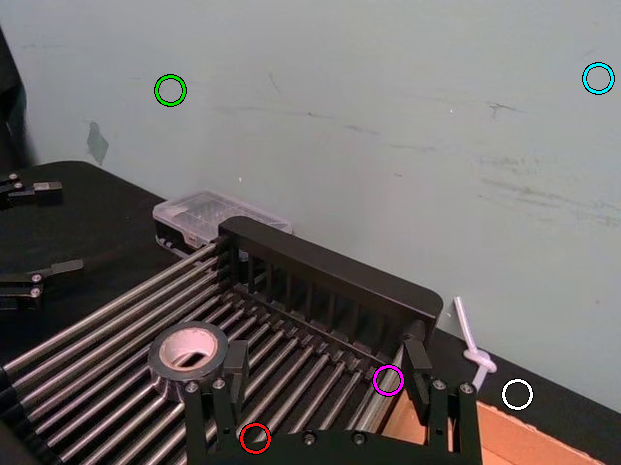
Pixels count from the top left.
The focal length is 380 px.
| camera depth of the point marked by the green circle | 19.9 inches. |
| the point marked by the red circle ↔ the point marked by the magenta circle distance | 4.2 inches. |
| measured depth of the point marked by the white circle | 12.9 inches. |
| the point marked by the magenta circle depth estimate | 9.3 inches. |
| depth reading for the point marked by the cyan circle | 10.0 inches. |
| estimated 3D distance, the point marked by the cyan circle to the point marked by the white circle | 10.0 inches. |
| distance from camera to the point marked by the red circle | 10.5 inches. |
